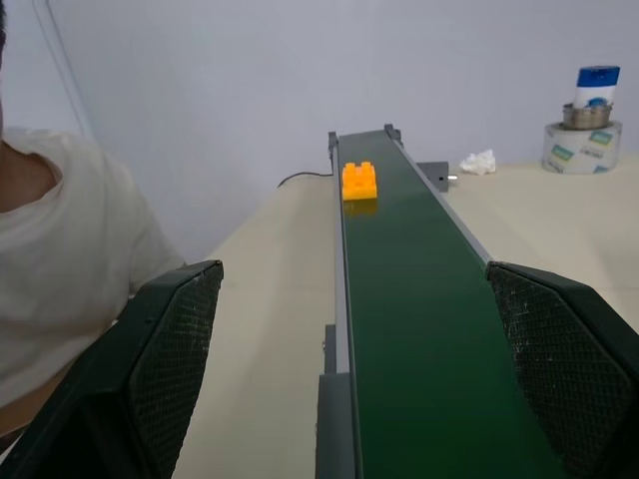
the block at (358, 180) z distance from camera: 0.37 m
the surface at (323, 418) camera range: 0.13 m
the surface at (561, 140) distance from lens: 0.55 m
